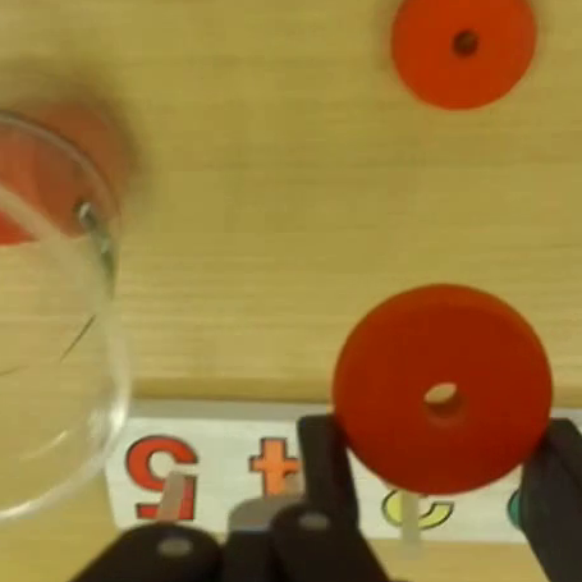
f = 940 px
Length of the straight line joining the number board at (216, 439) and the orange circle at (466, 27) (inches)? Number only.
6.3
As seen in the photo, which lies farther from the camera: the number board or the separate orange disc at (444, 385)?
number board
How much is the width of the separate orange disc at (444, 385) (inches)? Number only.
1.4
